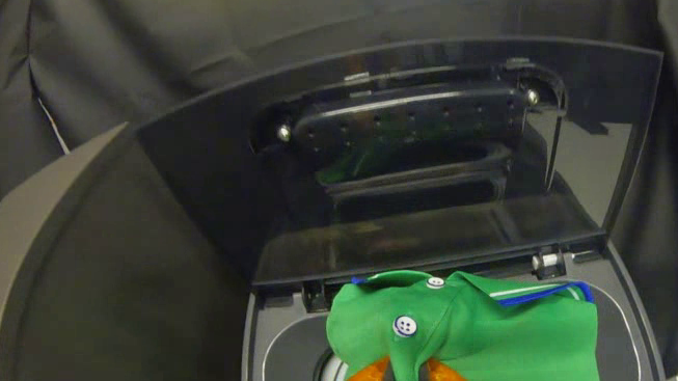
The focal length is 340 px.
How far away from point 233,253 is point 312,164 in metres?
0.139

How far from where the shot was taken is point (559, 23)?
0.574m

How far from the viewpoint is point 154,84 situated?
711 mm

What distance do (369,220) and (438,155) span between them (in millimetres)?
84

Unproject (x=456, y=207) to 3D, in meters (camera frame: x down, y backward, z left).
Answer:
(0.014, -0.246, -0.088)

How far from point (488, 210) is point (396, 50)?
0.156 metres

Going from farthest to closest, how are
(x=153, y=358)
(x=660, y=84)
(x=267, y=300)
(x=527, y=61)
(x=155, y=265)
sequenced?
1. (x=660, y=84)
2. (x=267, y=300)
3. (x=155, y=265)
4. (x=153, y=358)
5. (x=527, y=61)

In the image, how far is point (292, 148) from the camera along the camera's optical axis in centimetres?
21.8

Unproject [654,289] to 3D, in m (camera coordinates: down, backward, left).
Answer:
(0.294, -0.594, -0.856)

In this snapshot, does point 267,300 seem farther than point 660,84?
No

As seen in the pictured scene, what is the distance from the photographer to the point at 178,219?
28.3 centimetres

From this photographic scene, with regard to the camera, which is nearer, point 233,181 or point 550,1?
point 233,181

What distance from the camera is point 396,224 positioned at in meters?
0.264

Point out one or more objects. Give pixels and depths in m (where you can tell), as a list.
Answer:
- grey panel (2, 253)
- dark washing machine (634, 379): 0.150 m
- metal drum (332, 375)
- green shirt (511, 358)

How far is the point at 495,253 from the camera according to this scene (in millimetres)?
274

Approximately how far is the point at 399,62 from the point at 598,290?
275 millimetres

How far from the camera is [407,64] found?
0.583 feet

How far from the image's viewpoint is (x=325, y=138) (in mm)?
208
